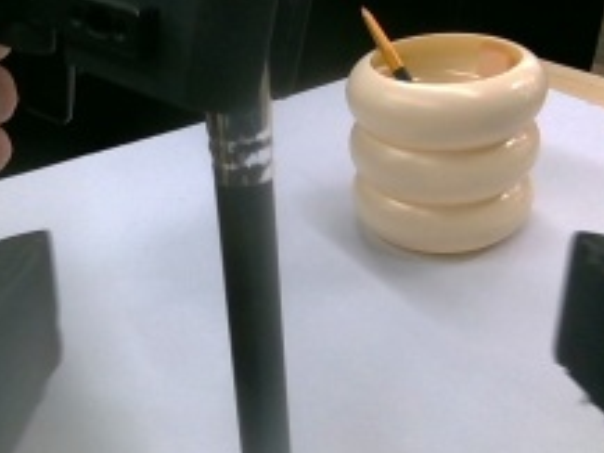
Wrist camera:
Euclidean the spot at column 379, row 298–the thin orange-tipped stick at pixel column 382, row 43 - 0.14 m.
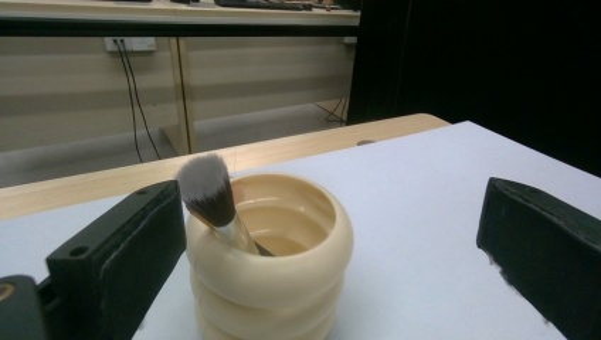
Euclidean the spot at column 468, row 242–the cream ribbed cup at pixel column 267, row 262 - 0.26 m.
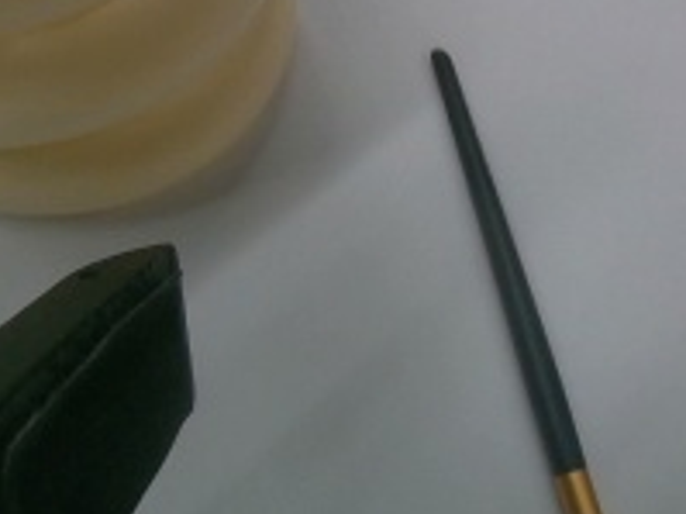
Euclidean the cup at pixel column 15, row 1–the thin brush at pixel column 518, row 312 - 0.12 m.
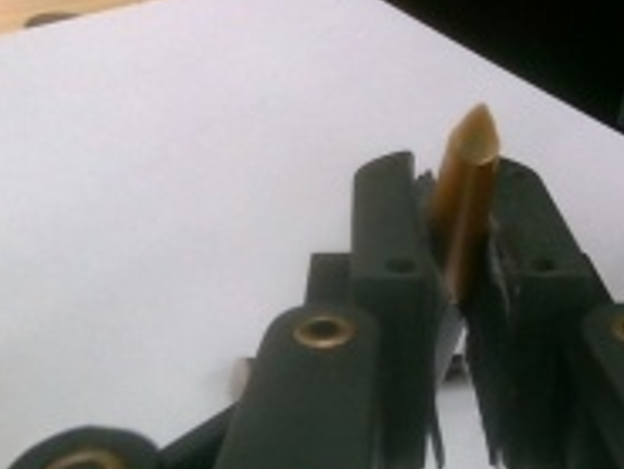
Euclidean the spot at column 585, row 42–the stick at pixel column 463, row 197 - 1.05 m.
